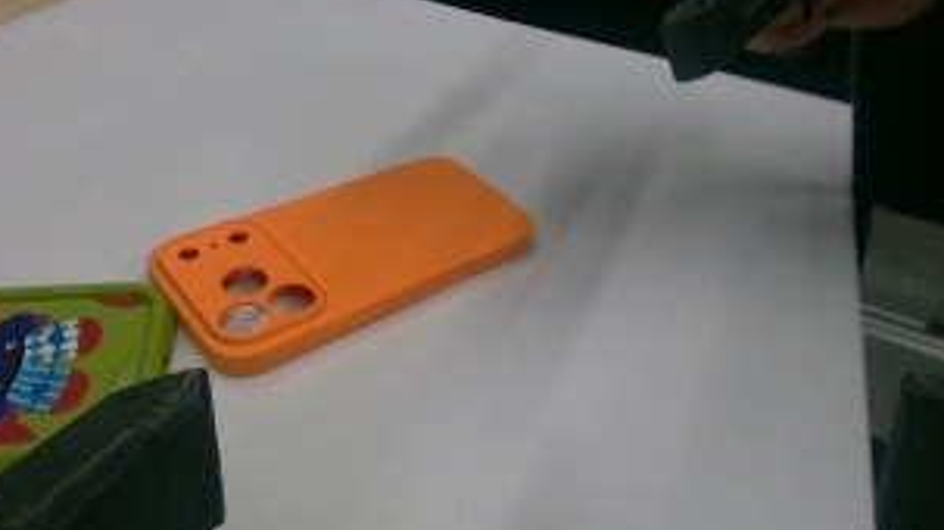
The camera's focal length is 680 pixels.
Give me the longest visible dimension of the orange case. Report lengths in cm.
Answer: 15.2 cm
